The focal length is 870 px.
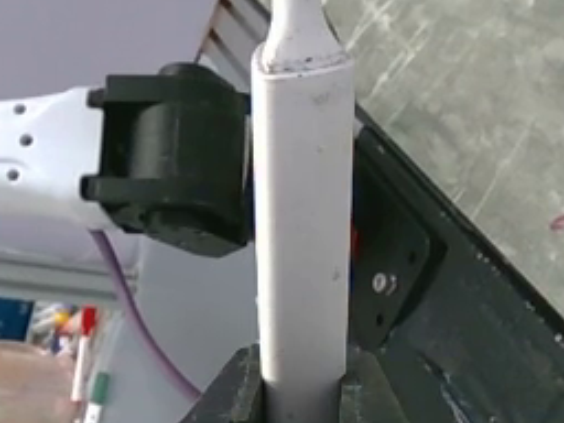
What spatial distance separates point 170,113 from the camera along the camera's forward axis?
42.7cm

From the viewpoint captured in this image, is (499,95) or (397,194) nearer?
(499,95)

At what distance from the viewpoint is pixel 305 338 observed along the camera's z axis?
118 millimetres

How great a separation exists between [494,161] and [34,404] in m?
0.64

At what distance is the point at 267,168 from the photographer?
4.23 inches

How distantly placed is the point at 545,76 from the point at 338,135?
1.022 feet

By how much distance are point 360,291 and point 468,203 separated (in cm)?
8.4

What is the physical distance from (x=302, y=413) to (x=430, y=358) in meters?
0.31

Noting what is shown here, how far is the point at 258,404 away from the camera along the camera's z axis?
0.12 meters

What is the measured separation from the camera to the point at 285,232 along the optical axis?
0.363 feet

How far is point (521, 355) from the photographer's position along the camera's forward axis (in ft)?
1.22

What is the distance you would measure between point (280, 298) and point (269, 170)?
0.061ft

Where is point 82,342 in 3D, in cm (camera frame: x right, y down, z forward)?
(-20.8, 13.8, 91.4)

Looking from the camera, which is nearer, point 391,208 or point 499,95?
point 499,95

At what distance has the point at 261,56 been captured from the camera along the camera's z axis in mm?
103

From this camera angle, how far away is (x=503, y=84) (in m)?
0.42

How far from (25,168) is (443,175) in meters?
0.21

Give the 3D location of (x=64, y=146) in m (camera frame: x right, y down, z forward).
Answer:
(-0.105, -0.031, 0.430)

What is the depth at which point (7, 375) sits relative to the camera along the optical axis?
89.0 cm

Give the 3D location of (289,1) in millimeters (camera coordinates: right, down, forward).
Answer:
(1, -24, 101)
